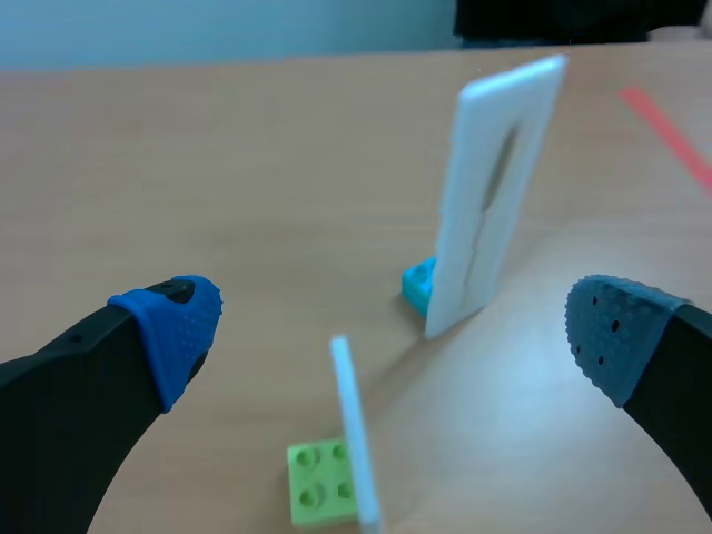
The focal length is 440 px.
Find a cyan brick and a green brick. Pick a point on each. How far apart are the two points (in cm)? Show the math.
Cyan brick: pixel (419, 284), depth ≈ 25.2 cm
Green brick: pixel (317, 485), depth ≈ 19.9 cm
Gap in the image plane ≈ 10.6 cm
Depth gap = 25.2 − 19.9 = 5.3 cm
Straight-line distance = √(gap in the image plane² + depth gap²) = √(10.6² + 5.3²) = 11.9 cm
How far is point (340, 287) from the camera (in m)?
0.279
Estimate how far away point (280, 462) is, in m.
0.214
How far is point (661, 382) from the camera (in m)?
0.081
